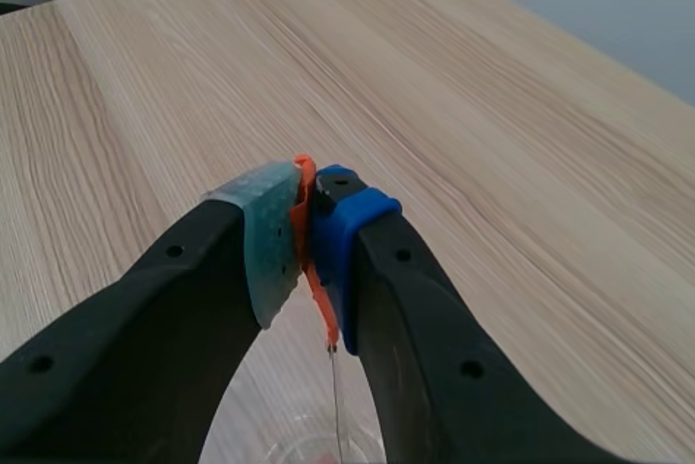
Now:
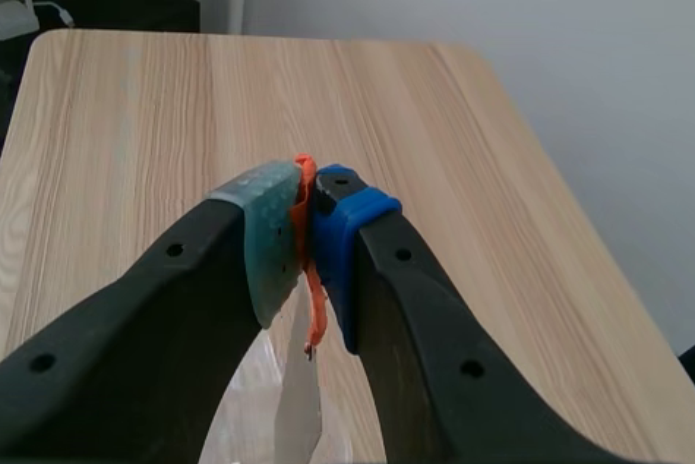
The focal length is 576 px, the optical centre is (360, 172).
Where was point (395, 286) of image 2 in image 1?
on the gripper
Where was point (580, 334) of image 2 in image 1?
[609, 139]
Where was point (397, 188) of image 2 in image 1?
[340, 74]
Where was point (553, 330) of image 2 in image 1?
[579, 145]
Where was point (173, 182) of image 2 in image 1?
[65, 161]
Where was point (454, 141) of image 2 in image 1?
[380, 6]
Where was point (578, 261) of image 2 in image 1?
[570, 70]
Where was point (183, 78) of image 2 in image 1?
[39, 52]
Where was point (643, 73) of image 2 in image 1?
out of view
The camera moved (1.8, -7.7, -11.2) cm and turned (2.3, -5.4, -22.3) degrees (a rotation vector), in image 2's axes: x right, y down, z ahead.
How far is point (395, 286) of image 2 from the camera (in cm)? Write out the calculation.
Same point in image 1: it moves with the camera, so can't triangulate
Depth by eye: about 8.1 cm
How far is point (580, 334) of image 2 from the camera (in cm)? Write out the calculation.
Same point in image 1: (609, 139)
Lens distortion: small
Corrected for the turn = (609, 139) rotated by (-2.3, 5.4, 22.3) degrees = (665, 273)
Disparity in x = 665 - 580 = 85 px
Pixels from centre = 665 - 360 = 305 px
Depth = (focal length * move right - pixels from centre * move ahead) / disparity = (576 * 1.8 - 305 * (-11.2)) / 85 = (1036.8 - (-3416)) / 85 = 4452.8 / 85 = 52.4 cm
